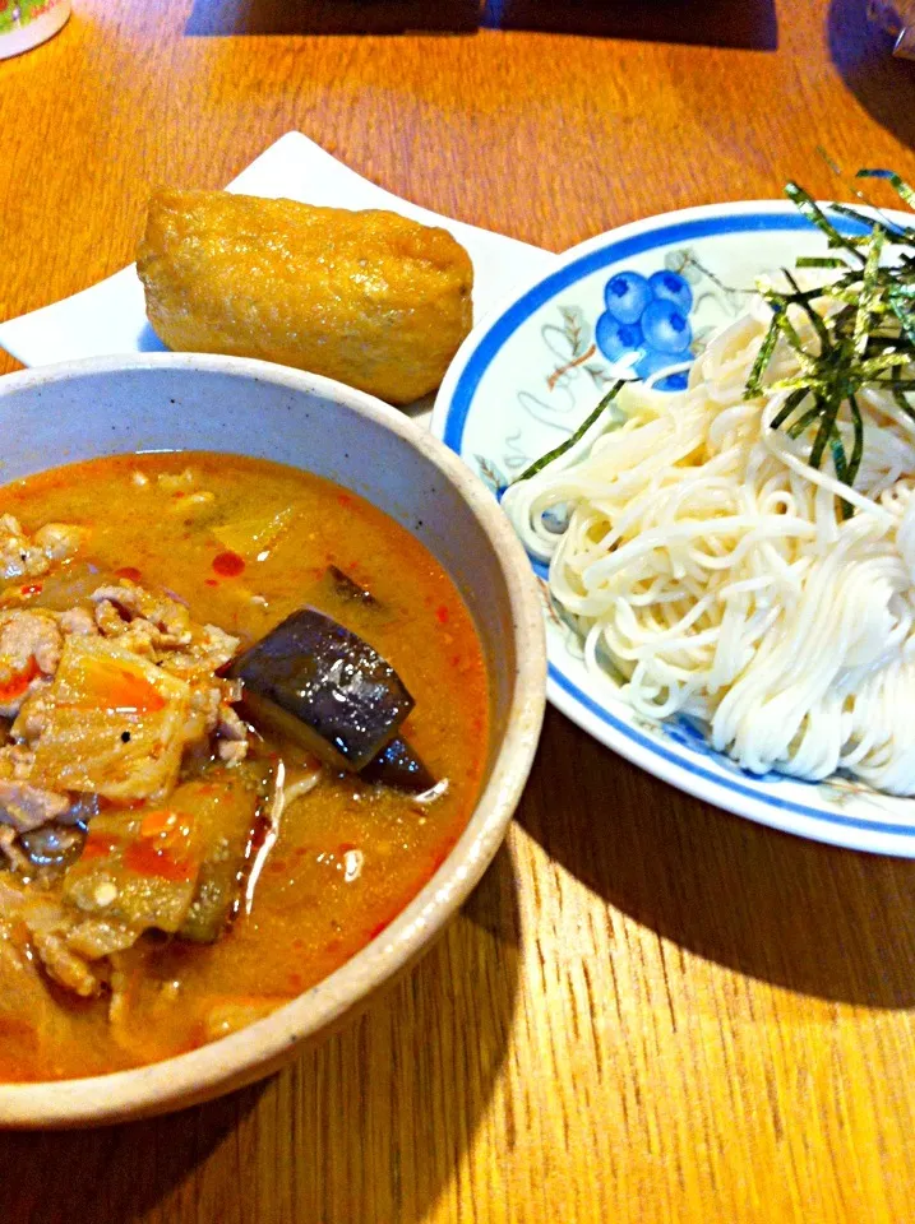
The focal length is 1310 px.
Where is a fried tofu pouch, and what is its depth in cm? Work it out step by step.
Position in the image: (308, 288)
Edge pixels: (137, 253), (468, 324)
Size in the image = √((468 − 137)² + (324 − 253)²) = 339 px
Real size ≈ 8.7 cm
Distance from the camera = focal length × real size / size in the image = 1310 × 8.7 / 339 = 33.6 cm
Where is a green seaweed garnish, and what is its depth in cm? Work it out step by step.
Position in the image: (574, 436)
Edge pixels: (512, 483), (628, 380)
Size in the image = √((628 − 512)² + (483 − 380)²) = 155 px
Real size ≈ 3.9 cm
Distance from the camera = focal length × real size / size in the image = 1310 × 3.9 / 155 = 33.0 cm
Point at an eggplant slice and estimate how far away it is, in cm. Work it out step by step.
Position in the image: (332, 699)
Edge pixels: (263, 638), (431, 786)
Size in the image = √((431 − 263)² + (786 − 638)²) = 224 px
Real size ≈ 4.2 cm
Distance from the camera = focal length × real size / size in the image = 1310 × 4.2 / 224 = 24.6 cm
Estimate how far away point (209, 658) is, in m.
0.251
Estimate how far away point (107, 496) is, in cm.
27.8
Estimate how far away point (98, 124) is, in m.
0.446
